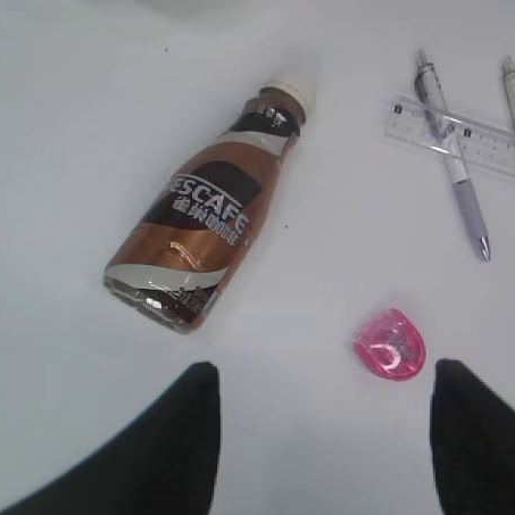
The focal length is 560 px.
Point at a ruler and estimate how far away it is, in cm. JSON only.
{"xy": [491, 144], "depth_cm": 38.1}
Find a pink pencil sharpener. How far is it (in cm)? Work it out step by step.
Position in the image: (390, 346)
Endpoints: (369, 322), (415, 375)
Apparent span = sqrt((415 - 369)**2 + (375 - 322)**2) = 70 px
Physical span ~ 4.2 cm
Depth = focal length * physical span / apparent span = 560 * 4.2 / 70 = 33.6 cm
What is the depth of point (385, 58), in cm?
38.2
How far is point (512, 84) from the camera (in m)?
0.389
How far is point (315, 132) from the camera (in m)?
0.365
